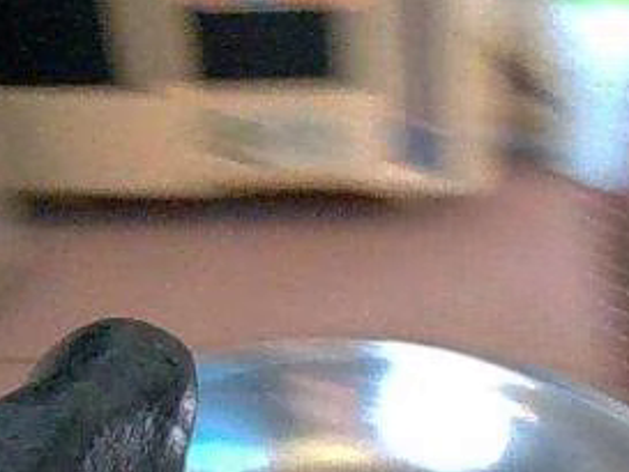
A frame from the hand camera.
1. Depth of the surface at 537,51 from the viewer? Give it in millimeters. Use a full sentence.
Judging by eye, the surface at 537,51 is 412 millimetres from the camera.
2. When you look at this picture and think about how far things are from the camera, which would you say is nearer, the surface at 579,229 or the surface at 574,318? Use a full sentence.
Comparing how far the surface at 579,229 and the surface at 574,318 are from the camera, the nearer is the surface at 574,318.
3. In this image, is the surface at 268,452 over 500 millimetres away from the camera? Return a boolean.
false
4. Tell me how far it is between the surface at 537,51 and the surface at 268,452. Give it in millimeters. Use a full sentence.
Taking depth into account, the surface at 537,51 and the surface at 268,452 are 245 millimetres apart.
